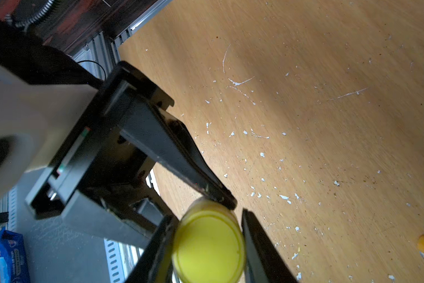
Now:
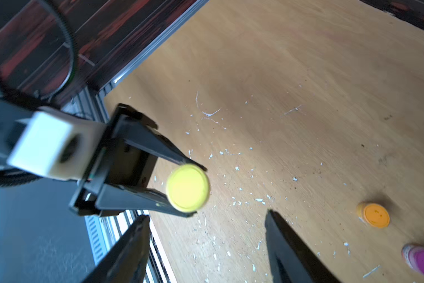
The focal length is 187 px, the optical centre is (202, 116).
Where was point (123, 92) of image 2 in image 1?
[140, 43]
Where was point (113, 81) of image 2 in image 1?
[131, 28]
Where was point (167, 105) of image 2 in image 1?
[187, 65]
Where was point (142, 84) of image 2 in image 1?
[162, 35]
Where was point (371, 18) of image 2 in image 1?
out of view
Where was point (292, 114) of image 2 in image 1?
[350, 99]
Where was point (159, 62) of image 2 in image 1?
[183, 10]
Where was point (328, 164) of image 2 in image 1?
[389, 174]
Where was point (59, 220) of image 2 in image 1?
hidden
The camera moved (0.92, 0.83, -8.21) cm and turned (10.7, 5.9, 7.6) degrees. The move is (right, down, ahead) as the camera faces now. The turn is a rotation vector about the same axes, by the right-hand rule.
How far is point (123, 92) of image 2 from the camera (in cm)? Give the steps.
In image 1: (140, 43)
Lens distortion: small, but non-square pixels can throw off triangulation
Estimated depth ~ 63.0 cm
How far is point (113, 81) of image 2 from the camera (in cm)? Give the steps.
In image 1: (131, 28)
Lens distortion: small, but non-square pixels can throw off triangulation
Estimated depth ~ 69.8 cm
